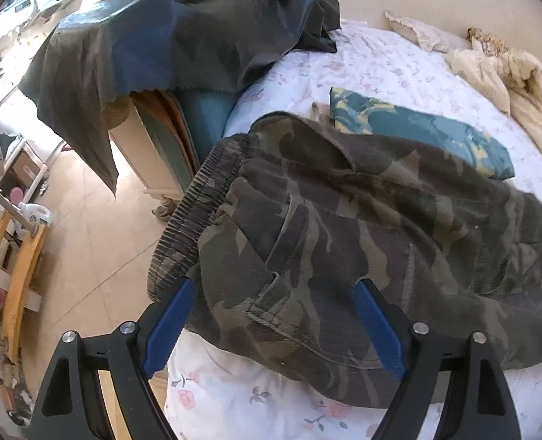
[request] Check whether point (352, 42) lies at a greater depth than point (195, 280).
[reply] Yep
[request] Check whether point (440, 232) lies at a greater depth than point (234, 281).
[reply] Yep
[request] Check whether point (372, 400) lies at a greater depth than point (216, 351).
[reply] Nope
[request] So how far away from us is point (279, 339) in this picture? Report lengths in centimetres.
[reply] 12.7 cm
